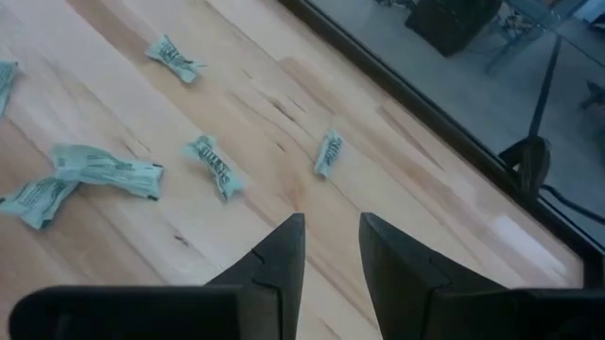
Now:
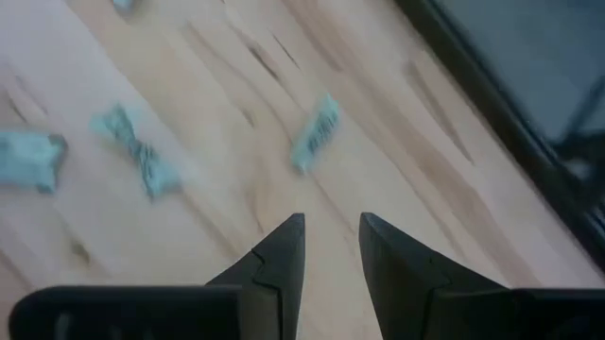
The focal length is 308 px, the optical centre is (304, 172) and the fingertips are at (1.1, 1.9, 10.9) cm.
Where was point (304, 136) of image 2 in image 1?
[321, 155]
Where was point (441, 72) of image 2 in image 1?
[404, 112]
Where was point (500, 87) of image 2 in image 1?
[451, 120]
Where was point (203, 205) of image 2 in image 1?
[260, 205]
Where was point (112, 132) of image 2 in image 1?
[200, 153]
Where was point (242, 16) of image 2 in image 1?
[263, 84]
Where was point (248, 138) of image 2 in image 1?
[283, 159]
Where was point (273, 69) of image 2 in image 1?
[291, 116]
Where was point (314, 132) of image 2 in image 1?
[327, 151]
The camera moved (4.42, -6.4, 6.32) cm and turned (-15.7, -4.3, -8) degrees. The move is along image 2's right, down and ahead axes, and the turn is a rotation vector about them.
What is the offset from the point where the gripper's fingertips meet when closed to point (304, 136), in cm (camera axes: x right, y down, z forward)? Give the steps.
In image 1: (321, 155)
Lens distortion: small
With the camera's turn undone = (321, 155) rotated by (15.7, 4.3, 8) degrees = (354, 71)
Disparity in y = 71 - 136 = -65 px
Pixels from centre = 71 - 172 = -101 px
Depth = (focal length · move down - pixels from centre · move ahead) / disparity = (308 · (-6.4) - (-101) · 6.32) / (-65) = (-1971.2 - (-638.32)) / (-65) = -1332.88 / (-65) = 20.5 cm
Right of the camera = (x - centre x) · depth / focal length = (304 - 304) · 20.5 / 308 = 0.0 cm
Down from the camera = (y - centre y) · depth / focal length = (136 - 172) · 20.5 / 308 = -2.4 cm
Offset = (right, down, depth) - fingertips = (0.0, -2.4, 20.5) - (1.1, 1.9, 10.9) = (-1.1, -4.3, 9.6) cm
Would closing now pinch that exact spot? no
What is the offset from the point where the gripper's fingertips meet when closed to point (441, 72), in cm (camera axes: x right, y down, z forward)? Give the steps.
In image 1: (404, 112)
Lens distortion: small
With the camera's turn undone = (404, 112) rotated by (15.7, 4.3, 8) degrees = (456, 33)
Disparity in y = 33 - 72 = -39 px
Pixels from centre = 33 - 172 = -139 px
Depth = (focal length · move down - pixels from centre · move ahead) / disparity = (308 · (-6.4) - (-139) · 6.32) / (-39) = (-1971.2 - (-878.48)) / (-39) = -1092.72 / (-39) = 28.0 cm
Right of the camera ≈ 12.6 cm
Down from the camera ≈ -9.2 cm
Offset = (right, down, depth) - fingertips = (12.6, -9.2, 28.0) - (1.1, 1.9, 10.9) = (11.5, -11.1, 17.1) cm
Would closing now pinch that exact spot? no
